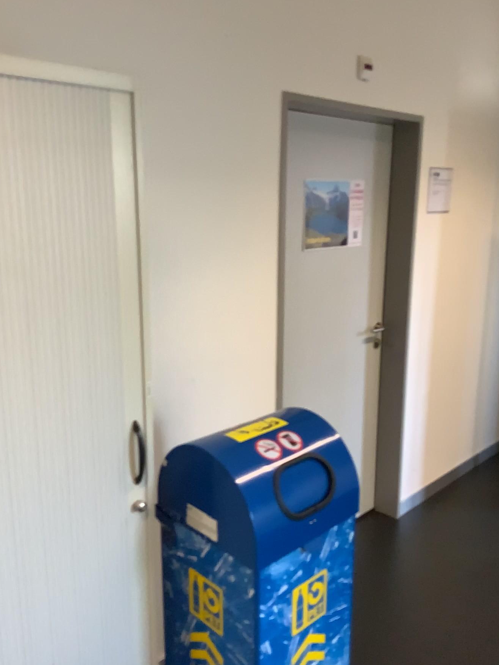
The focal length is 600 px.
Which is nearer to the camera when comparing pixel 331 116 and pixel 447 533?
pixel 331 116

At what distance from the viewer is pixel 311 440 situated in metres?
1.52

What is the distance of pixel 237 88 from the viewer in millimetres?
1951

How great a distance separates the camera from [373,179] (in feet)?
9.28

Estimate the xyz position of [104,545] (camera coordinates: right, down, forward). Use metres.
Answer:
(-0.32, 0.47, 1.34)

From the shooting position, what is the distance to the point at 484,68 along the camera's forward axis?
3.12 m

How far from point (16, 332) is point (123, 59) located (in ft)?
3.01

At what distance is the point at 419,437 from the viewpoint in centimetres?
329

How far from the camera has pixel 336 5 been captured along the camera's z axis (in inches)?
87.7

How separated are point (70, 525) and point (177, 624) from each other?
0.48 meters

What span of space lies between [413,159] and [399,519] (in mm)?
1838

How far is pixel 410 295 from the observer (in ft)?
9.79

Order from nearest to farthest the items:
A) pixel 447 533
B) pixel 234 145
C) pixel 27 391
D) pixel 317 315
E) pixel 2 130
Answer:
pixel 2 130, pixel 27 391, pixel 234 145, pixel 317 315, pixel 447 533

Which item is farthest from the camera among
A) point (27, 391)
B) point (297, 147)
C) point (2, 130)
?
point (297, 147)

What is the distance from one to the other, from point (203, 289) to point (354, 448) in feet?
5.01

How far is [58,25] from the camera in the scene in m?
1.49

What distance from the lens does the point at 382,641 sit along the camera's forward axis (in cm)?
228

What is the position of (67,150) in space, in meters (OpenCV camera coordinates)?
(-0.35, -0.35, 1.12)

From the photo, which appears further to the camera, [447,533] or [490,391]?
[490,391]

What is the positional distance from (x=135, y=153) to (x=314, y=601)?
130cm

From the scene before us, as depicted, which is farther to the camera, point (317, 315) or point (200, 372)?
point (317, 315)

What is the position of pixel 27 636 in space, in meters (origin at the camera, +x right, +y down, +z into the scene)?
(-0.46, 0.63, 1.25)

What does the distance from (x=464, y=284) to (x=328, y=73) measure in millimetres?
1607
